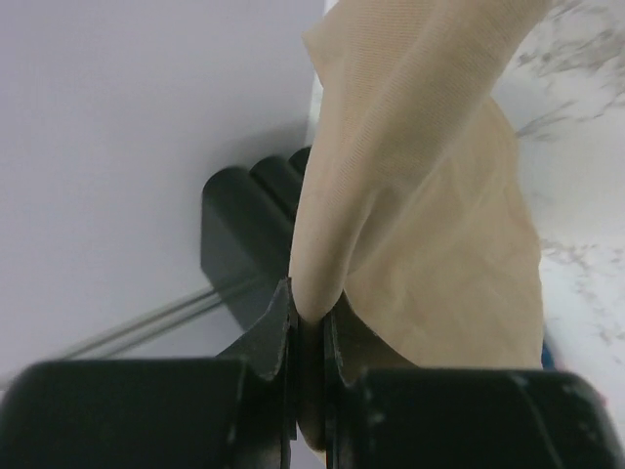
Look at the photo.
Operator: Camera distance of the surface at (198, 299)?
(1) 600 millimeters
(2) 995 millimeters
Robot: 1
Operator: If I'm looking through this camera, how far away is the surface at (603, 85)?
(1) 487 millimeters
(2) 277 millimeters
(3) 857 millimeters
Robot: 2
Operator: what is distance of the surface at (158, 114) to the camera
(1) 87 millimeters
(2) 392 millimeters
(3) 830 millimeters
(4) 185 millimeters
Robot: 2
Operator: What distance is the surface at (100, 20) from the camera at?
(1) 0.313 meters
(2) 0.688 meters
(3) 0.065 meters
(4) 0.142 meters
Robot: 1
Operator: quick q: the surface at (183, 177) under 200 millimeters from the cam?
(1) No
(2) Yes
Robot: 1
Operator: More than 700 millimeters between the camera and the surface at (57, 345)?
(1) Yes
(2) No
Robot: 2
